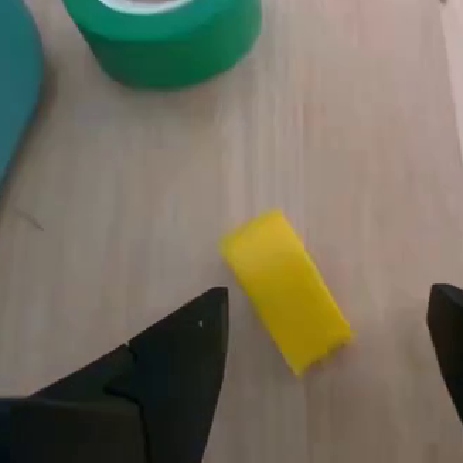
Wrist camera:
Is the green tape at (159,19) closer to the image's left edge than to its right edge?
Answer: yes
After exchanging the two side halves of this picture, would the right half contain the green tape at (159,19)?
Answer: yes
